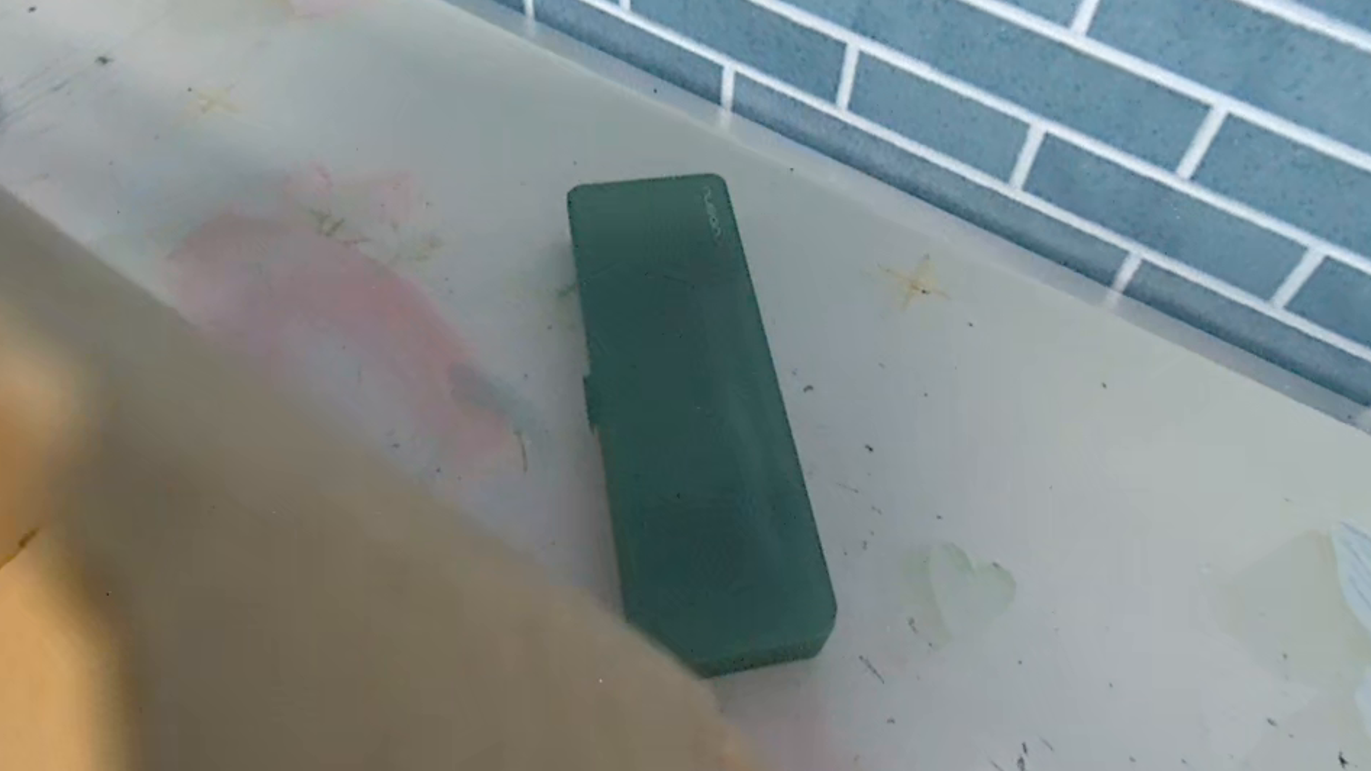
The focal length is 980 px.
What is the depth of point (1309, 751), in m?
0.339
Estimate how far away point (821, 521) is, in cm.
36.8
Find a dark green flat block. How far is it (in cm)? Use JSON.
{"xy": [700, 438], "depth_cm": 35.2}
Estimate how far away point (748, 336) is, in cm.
37.8
